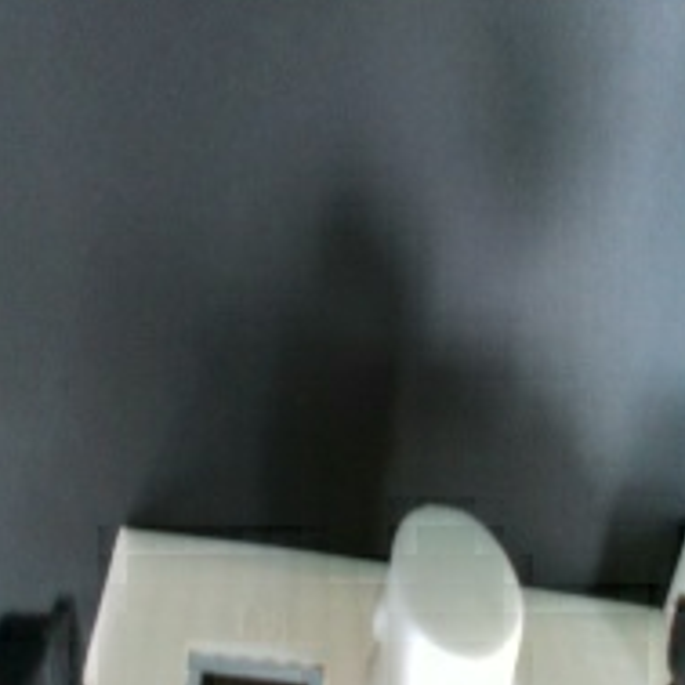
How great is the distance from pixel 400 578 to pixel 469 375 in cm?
3.4

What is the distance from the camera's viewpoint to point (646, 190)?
0.102 metres

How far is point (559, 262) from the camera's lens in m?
0.106

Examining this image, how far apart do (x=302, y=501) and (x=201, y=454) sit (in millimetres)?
21

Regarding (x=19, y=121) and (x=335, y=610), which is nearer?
(x=19, y=121)

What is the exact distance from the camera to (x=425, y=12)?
9.2 centimetres

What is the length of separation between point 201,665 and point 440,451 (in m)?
0.051

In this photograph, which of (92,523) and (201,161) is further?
(92,523)

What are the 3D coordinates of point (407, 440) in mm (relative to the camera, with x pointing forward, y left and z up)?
(115, -13, -11)

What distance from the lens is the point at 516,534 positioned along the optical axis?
0.123m

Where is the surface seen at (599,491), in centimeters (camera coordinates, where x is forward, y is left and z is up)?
(12.1, -5.4, -1.7)

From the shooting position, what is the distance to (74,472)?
0.376ft

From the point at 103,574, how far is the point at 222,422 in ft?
0.114

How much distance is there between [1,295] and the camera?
0.103m

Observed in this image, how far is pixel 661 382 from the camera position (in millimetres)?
114

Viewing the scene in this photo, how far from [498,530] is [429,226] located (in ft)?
0.143

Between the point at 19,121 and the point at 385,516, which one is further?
the point at 385,516

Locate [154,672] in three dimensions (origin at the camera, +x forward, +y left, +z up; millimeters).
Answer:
(102, 33, -33)

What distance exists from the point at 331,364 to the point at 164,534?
0.135 ft

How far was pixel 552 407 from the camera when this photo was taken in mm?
114

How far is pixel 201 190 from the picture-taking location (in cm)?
9.9
